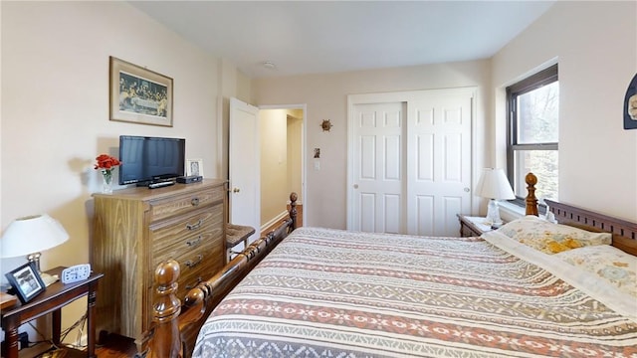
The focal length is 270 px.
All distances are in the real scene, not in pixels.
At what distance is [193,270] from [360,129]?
2624 mm

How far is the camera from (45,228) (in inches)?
54.6

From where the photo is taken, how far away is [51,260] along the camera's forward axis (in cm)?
167

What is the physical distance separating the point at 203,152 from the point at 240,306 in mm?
2448

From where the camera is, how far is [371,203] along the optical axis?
369 centimetres

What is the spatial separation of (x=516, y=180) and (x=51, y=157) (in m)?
4.02

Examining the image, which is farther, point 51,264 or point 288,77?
point 288,77

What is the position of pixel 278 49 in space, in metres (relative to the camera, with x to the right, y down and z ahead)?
(-0.44, -1.43, 2.95)

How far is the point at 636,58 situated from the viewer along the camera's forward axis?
1390 mm

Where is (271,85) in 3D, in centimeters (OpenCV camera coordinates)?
(-69, -138, 393)

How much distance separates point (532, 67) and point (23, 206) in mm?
3839

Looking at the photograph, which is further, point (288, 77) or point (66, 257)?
point (288, 77)

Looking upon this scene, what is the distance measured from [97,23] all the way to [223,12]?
0.88 meters

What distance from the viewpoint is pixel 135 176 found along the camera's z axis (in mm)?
2006

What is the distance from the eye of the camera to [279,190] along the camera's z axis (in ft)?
18.6

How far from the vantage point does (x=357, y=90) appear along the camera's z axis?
11.9 feet

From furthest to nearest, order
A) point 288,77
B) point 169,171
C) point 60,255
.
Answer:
point 288,77 > point 169,171 > point 60,255

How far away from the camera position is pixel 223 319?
3.01ft

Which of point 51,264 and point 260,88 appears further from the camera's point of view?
point 260,88

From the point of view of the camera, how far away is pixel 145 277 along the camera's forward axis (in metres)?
1.71

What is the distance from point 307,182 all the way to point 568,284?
3.05m

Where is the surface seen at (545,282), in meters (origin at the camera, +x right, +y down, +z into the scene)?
(0.98, 0.45, 1.15)

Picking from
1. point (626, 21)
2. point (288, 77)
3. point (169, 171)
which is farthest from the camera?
point (288, 77)
